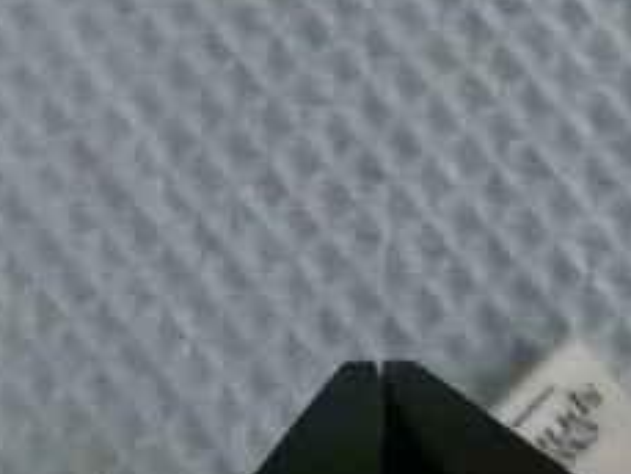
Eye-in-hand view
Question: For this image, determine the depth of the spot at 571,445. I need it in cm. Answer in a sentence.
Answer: In this image, the depth of the spot at 571,445 is roughly 14.1 cm.

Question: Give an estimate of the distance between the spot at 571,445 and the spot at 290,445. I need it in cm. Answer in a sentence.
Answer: The actual distance between the spot at 571,445 and the spot at 290,445 is close to 7.5 cm.

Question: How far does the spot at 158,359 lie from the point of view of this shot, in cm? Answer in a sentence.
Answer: In camera coordinates, the spot at 158,359 has a depth of 14.4 cm.

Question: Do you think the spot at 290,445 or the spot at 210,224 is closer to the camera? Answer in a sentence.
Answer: Of the spot at 210,224 and the spot at 290,445, the one nearer the lens is the spot at 290,445.

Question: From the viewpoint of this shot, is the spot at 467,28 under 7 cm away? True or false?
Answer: False

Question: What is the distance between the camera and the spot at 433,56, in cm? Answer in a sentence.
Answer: The spot at 433,56 appears at a camera distance of 14.6 cm.

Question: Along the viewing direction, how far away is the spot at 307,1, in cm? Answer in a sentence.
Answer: Measured from the camera, the spot at 307,1 is 14.7 cm away.

